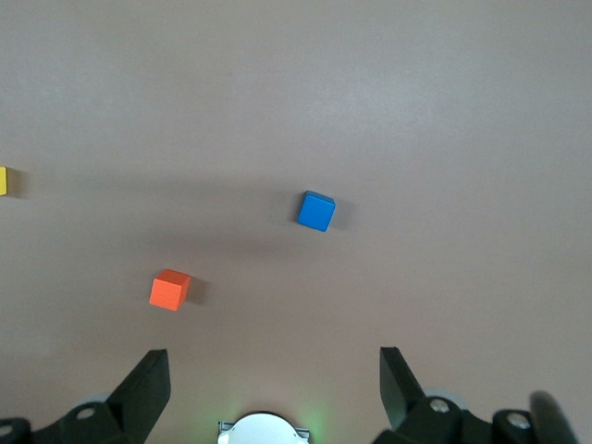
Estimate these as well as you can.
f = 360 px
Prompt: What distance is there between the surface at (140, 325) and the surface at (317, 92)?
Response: 0.542 metres

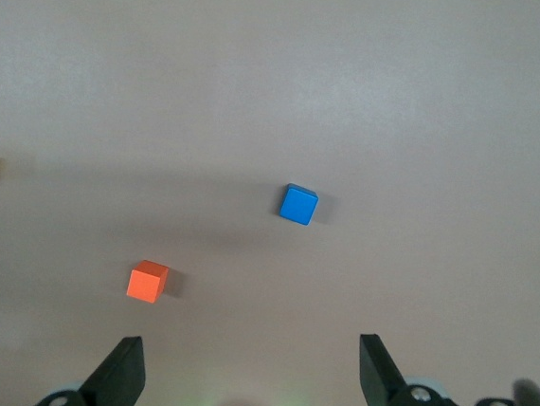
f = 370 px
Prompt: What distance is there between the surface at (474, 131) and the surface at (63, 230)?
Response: 0.729 metres

